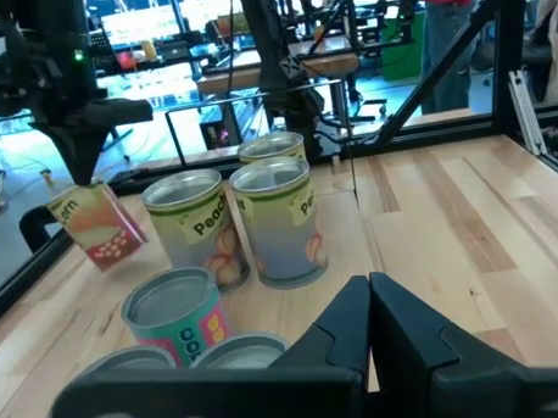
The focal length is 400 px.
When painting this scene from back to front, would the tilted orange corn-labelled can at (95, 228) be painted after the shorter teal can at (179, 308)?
no
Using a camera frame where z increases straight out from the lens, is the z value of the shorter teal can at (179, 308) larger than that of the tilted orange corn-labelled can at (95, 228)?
no
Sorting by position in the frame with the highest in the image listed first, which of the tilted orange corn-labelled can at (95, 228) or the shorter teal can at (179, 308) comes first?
the tilted orange corn-labelled can
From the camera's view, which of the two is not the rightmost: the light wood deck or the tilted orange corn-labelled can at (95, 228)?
the tilted orange corn-labelled can
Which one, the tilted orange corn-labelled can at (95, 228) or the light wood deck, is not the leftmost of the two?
the light wood deck
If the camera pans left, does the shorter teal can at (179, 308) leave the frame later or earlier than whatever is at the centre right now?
later
